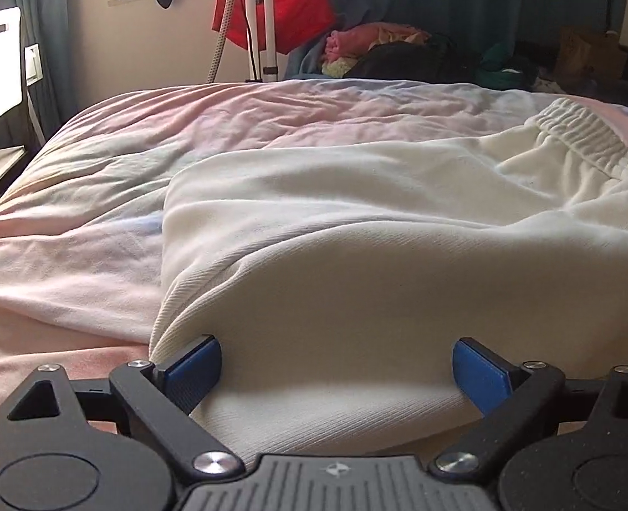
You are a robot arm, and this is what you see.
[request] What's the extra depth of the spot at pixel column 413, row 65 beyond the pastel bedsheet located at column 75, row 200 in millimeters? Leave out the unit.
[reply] 696
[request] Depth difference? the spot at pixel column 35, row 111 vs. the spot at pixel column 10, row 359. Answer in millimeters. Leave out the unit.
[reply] 1242
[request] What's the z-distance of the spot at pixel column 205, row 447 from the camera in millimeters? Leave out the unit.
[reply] 67
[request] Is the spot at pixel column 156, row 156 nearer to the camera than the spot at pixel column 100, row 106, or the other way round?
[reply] spot at pixel column 156, row 156
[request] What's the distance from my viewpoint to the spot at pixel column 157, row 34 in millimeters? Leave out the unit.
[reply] 1494
